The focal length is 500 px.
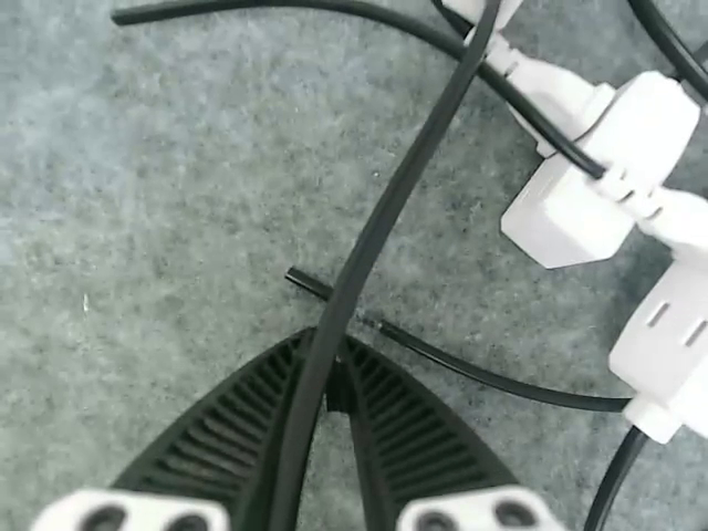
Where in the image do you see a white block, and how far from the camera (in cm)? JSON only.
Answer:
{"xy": [580, 181], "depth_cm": 12.0}

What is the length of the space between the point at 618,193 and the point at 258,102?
93mm

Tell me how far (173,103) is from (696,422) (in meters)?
0.15

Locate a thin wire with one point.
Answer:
[476, 372]

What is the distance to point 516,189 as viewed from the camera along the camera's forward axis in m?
0.14

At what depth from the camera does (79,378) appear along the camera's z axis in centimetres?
12.9

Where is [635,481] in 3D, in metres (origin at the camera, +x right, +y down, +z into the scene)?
(0.080, 0.062, 0.141)

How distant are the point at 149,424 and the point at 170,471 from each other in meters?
0.05

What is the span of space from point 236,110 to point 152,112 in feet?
0.07

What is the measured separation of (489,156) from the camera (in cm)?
14.1

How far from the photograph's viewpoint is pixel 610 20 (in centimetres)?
14.6

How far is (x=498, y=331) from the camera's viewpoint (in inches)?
5.48

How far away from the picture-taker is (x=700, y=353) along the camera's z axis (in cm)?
11.1

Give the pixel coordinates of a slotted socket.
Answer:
(675, 332)

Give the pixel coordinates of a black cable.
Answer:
(398, 209)

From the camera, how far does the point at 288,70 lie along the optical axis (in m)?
0.14

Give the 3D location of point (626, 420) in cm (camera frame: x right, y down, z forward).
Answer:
(7.8, 4.5, 14.1)

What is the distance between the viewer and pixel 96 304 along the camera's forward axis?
0.426 ft
